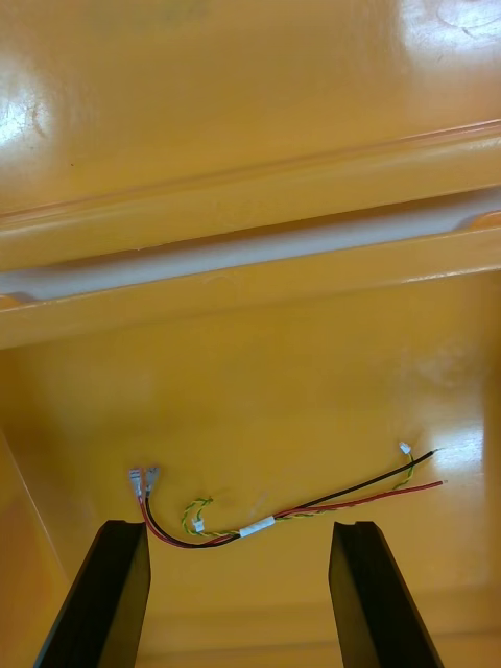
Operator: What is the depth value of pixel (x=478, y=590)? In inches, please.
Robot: 10.6 inches
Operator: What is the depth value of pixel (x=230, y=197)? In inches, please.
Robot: 5.0 inches
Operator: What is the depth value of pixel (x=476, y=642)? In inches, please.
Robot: 11.1 inches
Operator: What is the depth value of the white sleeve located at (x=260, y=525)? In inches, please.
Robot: 9.9 inches
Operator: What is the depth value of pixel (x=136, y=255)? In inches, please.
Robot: 7.7 inches
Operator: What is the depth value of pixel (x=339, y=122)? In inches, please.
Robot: 6.9 inches
